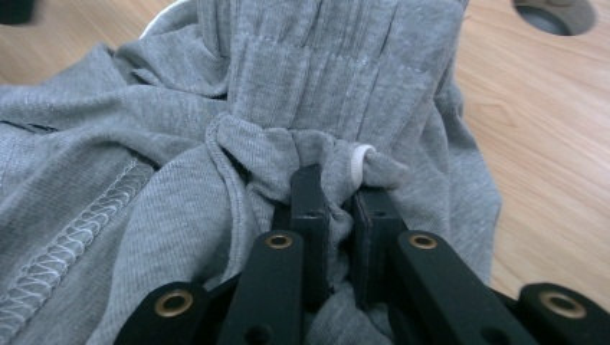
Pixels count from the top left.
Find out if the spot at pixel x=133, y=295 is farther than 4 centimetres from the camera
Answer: yes
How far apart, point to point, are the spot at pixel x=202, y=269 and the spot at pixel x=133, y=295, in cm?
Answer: Straight line: 1.7 centimetres.
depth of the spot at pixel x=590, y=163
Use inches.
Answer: It's 5.8 inches away.
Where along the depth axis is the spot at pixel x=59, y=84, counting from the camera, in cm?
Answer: Maybe 14.5 centimetres.
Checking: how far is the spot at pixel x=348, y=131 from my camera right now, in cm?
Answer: 9.7 centimetres.
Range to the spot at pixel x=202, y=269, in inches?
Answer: Its depth is about 3.4 inches.
